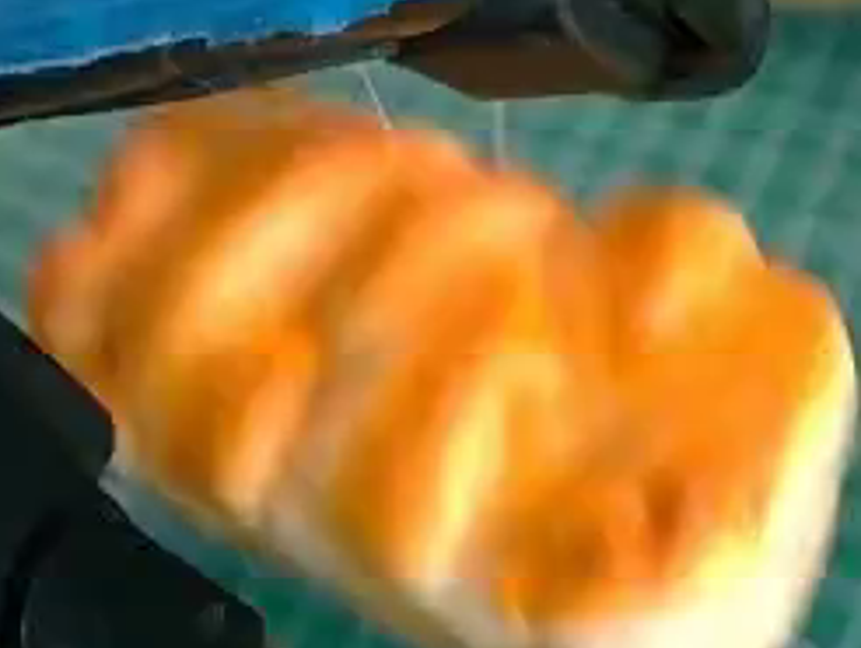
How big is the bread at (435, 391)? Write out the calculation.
True span ≈ 10.4 cm
Endpoints: (33, 280), (835, 503)
Span in the image = √((835 - 33)² + (503 - 280)²) = 832 px
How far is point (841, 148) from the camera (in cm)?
20.8
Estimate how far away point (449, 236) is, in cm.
16.3
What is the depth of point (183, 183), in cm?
17.5
